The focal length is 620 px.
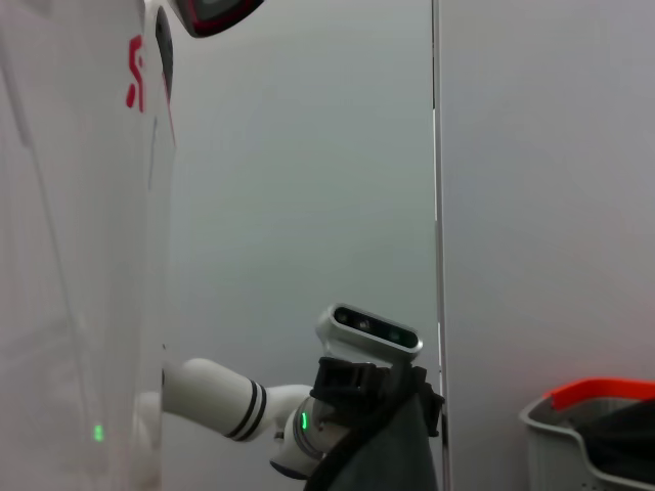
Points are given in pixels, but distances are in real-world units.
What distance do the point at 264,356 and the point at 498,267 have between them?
0.327 meters

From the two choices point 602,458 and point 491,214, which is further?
point 491,214

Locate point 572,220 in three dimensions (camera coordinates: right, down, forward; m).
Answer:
(0.312, -0.035, 0.818)

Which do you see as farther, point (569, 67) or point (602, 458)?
point (569, 67)

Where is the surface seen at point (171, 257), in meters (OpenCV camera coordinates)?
(-0.206, 0.013, 0.786)

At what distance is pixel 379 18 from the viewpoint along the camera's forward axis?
0.784 meters

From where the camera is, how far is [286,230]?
0.795 m

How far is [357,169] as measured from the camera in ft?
2.611

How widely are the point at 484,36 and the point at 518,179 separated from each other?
0.187 meters

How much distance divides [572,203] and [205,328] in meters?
0.505

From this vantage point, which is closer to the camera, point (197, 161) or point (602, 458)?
point (602, 458)

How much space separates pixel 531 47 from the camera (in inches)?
31.45

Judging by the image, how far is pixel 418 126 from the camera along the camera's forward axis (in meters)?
0.798

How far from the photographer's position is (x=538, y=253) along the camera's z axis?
0.817m

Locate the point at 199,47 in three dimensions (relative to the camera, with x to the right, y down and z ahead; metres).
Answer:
(-0.167, -0.247, 0.771)

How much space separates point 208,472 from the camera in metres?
0.800

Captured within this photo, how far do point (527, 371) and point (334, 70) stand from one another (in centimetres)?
46.7

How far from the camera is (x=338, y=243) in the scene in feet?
2.628

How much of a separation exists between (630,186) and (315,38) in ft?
1.488

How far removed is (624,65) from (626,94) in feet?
0.121

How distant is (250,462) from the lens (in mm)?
803
